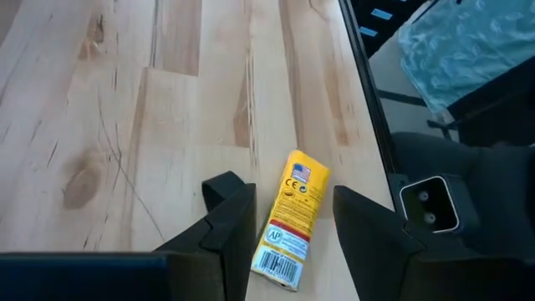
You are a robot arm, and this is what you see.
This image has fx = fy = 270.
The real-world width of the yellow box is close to 3 centimetres.
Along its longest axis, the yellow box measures 10 centimetres.
